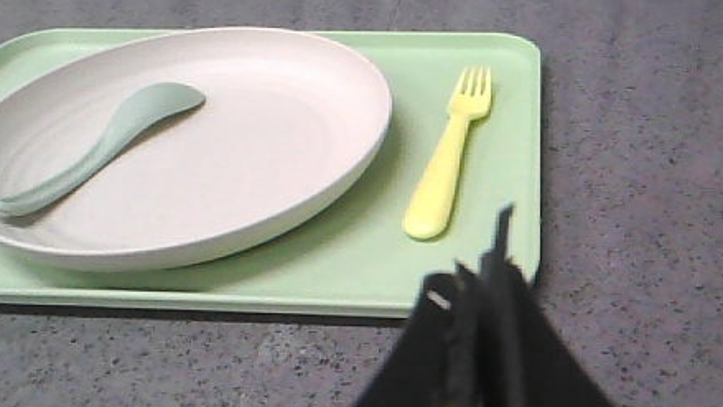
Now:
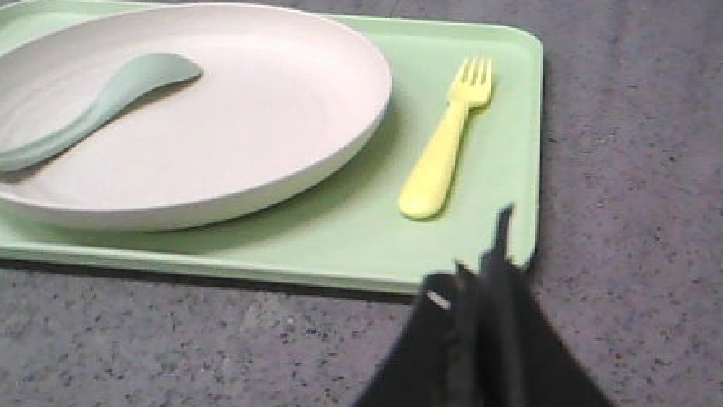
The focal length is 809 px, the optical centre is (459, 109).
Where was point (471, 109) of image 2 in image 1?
[472, 122]
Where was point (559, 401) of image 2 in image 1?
on the gripper
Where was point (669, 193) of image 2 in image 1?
[670, 198]
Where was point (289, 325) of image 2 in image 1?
[301, 357]
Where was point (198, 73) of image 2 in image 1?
[202, 101]
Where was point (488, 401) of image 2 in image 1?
on the gripper
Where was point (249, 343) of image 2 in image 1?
[264, 378]
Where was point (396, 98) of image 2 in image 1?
[397, 115]
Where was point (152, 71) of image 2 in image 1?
[156, 102]
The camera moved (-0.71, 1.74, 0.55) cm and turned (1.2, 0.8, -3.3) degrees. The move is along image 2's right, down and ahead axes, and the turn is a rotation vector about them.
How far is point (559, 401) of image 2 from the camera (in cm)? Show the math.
In image 1: it moves with the camera, so can't triangulate
Depth by eye ≈ 7.9 cm
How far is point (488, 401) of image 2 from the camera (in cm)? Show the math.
In image 1: it moves with the camera, so can't triangulate
Depth by eye ≈ 9.4 cm
